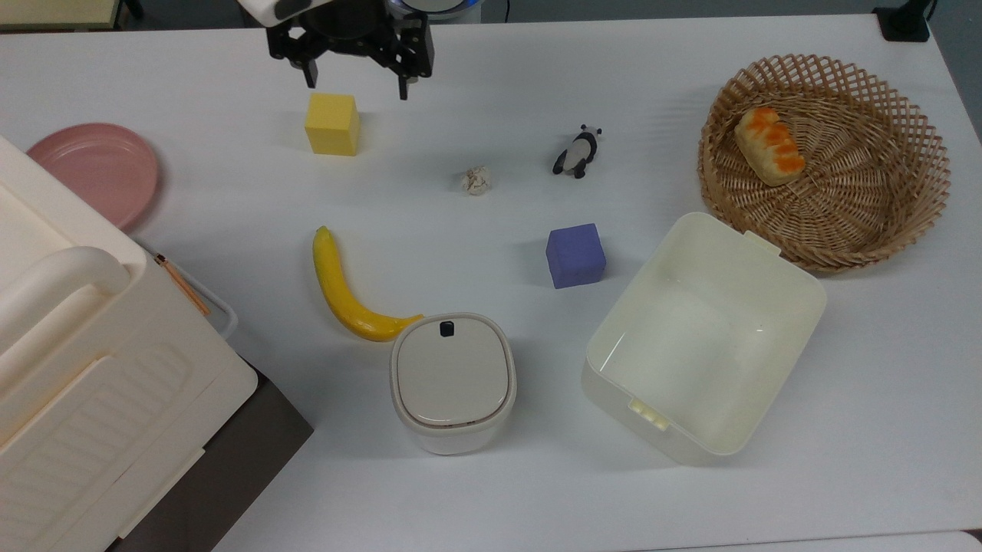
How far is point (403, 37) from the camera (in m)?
0.614
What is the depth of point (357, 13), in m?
0.551
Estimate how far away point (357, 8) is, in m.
0.546
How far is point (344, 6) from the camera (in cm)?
53.9
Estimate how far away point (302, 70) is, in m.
0.664
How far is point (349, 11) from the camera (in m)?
0.547
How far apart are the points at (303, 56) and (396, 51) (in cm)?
8.8
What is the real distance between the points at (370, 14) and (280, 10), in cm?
8.7
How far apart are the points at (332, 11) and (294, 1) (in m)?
0.048
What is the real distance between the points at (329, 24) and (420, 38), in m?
0.083
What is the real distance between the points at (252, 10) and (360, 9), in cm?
9.2
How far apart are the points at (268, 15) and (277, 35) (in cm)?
12.8
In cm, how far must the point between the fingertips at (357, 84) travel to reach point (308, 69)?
5.3
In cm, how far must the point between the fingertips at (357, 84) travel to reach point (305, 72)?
5.4
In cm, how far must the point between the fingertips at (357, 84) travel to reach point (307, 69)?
5.5
